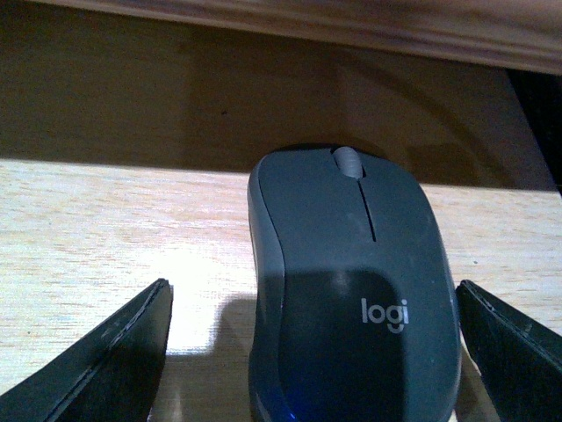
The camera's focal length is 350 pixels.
**How far away does the surface at (319,367) sit from the point where this was shot? I need it in cm. Format: JSON**
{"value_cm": 8.0}

**The surface at (493,246) is how far from the camera? I need it in cm. Format: JSON**
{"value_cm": 13.3}

**Please give distance of the surface at (319,367) from the surface at (273,402). I need it in cm. Format: JSON**
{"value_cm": 1.3}

**In three-dimensional space, how far apart are the surface at (191,79) and the surface at (2,242)? I need it in cm. Format: JSON**
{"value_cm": 9.0}

